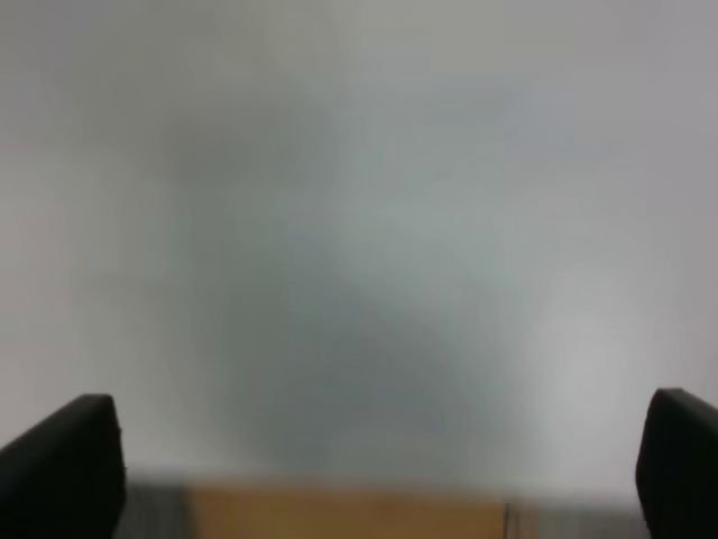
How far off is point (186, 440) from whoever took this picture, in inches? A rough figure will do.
That's 9 in.
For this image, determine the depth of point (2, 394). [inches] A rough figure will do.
The camera is 9 in from point (2, 394).
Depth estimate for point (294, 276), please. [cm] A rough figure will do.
I'd say 21 cm.
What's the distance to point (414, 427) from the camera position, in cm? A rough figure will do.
About 23 cm from the camera.
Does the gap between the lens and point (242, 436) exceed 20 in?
No.
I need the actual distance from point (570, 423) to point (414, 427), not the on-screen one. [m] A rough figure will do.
It comes to 0.05 m.
